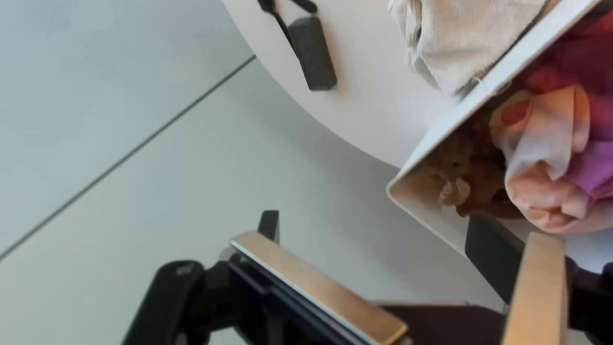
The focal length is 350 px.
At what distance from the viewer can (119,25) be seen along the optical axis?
3.397 feet

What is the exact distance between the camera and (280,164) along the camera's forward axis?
0.94 meters

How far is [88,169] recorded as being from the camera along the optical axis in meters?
0.82

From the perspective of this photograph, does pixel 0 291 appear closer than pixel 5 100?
Yes

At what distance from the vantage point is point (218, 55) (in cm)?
106.1

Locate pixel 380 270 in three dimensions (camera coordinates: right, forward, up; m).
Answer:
(0.176, 0.854, -0.233)

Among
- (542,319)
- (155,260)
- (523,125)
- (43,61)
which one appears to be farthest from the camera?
(43,61)

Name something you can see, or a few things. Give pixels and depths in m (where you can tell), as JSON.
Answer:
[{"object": "brown moose toy", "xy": [481, 184], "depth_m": 0.476}, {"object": "basket", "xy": [434, 130]}]

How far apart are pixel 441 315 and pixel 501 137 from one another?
376mm

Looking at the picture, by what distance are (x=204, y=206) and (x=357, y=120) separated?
0.41m

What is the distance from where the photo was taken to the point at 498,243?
5.36 inches

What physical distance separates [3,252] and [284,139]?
656 mm

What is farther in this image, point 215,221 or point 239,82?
point 239,82

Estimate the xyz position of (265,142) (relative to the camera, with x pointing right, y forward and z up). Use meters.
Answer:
(-0.118, 0.956, 0.087)

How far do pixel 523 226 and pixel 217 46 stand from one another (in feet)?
3.08

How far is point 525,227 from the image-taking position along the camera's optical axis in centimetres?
51.8

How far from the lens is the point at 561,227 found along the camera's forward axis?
0.41 m

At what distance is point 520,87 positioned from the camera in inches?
17.28
